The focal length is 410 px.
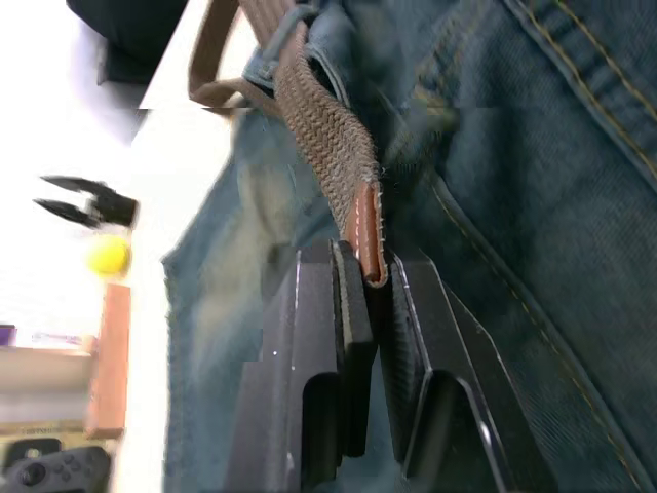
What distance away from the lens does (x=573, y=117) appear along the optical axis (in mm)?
102

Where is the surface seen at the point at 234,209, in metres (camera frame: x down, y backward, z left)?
(-0.029, -0.333, 0.076)

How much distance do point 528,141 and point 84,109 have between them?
0.943 meters

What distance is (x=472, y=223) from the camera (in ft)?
0.387

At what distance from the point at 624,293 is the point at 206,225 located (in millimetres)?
338

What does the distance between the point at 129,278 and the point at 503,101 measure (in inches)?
23.52

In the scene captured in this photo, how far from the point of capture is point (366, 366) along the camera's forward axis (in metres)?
0.065

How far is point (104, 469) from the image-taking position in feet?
1.420

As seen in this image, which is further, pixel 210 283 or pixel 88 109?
pixel 88 109

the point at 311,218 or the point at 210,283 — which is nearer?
the point at 311,218

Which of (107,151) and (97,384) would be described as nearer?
(97,384)

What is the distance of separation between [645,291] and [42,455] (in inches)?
21.58

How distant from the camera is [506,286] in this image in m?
0.112

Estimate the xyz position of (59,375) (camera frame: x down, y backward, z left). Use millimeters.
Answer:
(159, -481, 325)

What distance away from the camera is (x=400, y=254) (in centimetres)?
7.8

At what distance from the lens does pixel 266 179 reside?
0.974 ft

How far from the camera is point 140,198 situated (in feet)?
2.209
